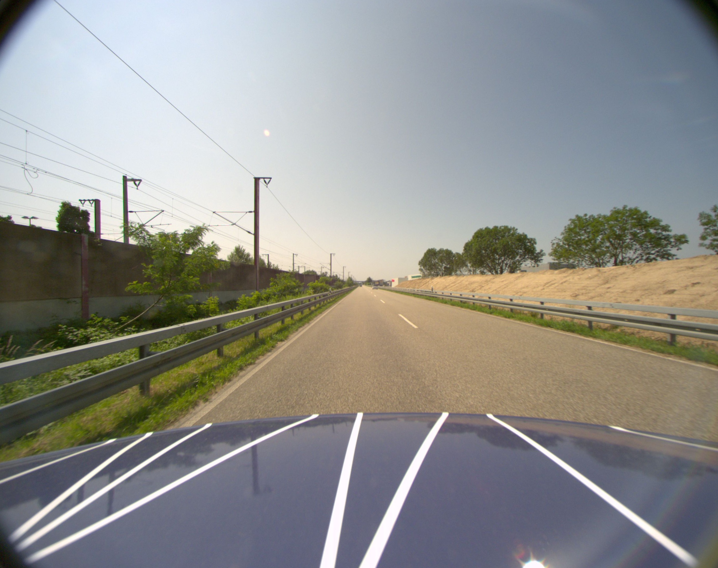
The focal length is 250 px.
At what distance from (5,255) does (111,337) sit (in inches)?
131

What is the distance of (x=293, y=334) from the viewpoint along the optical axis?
28.0 feet

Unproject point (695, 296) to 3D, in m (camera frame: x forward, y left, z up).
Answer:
(7.82, -10.39, -0.30)

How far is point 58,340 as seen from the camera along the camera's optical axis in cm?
701

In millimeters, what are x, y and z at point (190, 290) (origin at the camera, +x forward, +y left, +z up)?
(7881, 5293, -107)

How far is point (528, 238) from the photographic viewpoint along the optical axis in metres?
39.3

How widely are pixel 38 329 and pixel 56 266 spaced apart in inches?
79.6

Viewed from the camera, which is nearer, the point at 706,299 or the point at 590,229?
the point at 706,299

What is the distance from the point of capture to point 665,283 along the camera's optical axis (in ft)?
30.1

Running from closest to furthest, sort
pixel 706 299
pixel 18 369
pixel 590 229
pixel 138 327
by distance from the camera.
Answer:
pixel 18 369
pixel 706 299
pixel 138 327
pixel 590 229

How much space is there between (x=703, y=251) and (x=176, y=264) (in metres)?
30.8

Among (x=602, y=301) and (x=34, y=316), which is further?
(x=602, y=301)

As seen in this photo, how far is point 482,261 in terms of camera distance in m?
44.0

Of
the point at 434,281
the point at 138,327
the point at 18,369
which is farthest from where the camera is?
the point at 434,281

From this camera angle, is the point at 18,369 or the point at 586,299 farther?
the point at 586,299

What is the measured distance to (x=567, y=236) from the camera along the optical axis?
3035 cm

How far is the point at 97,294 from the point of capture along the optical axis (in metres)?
9.41

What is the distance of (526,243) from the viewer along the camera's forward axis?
37.9 meters

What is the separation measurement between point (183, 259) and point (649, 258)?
128 feet

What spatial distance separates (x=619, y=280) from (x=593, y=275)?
199cm

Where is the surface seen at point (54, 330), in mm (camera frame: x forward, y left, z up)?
(7950, 9633, -1370)

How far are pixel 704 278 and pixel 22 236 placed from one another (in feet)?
69.9

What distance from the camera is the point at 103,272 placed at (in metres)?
9.63
